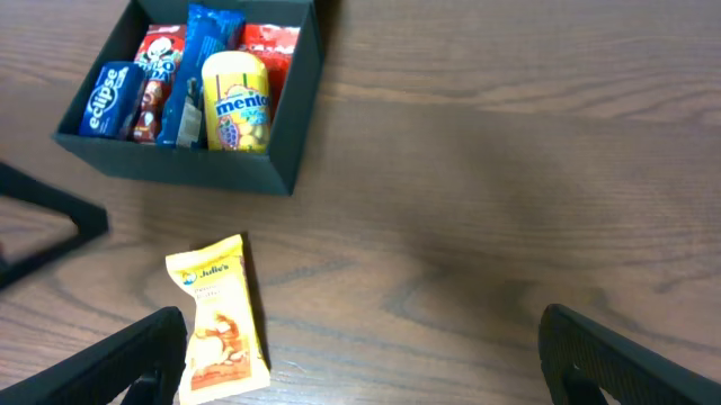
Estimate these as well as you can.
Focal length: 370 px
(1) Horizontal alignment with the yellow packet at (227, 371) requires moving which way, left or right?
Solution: That's left.
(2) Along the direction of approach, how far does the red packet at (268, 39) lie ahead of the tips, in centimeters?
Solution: 34.7 centimeters or so.
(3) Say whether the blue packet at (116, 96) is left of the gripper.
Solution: yes
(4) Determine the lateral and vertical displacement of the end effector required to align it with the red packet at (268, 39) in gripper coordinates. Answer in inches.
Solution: The sideways and vertical offset from the gripper's axis to the red packet at (268, 39) is 3.8 inches to the left and 2.6 inches up.
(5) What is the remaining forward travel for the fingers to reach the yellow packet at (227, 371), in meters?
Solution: About 0.127 meters, forward only.
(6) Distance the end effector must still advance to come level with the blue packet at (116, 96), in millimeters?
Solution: 266 millimeters from the fingertips.
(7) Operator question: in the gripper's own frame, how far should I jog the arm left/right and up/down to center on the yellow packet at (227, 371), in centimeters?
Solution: It's 10.1 centimeters to the left and 16.5 centimeters down in the gripper's frame.
